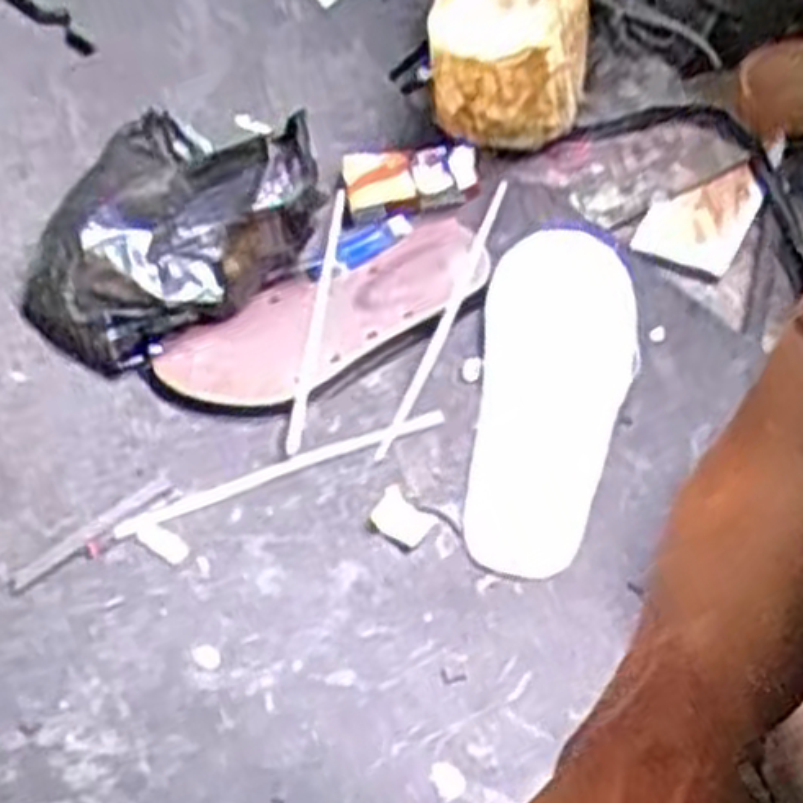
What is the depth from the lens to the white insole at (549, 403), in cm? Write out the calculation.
Edges: (574, 228), (536, 580)
Physical size across the line of sight ~ 24.0 cm
Size in pixels = sqrt((574 - 536)**2 + (580 - 228)**2) = 354 px
Focal length ~ 1290 px
Distance = focal length * physical size / size in pixels = 1290 * 24.0 / 354 = 87.5 cm
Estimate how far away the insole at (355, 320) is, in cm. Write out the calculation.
Edges: (164, 386), (471, 232)
Physical size across the line of sight ~ 24.1 cm
Size in pixels = sqrt((471 - 164)**2 + (386 - 232)**2) = 343 px
Distance = focal length * physical size / size in pixels = 1290 * 24.1 / 343 = 90.6 cm
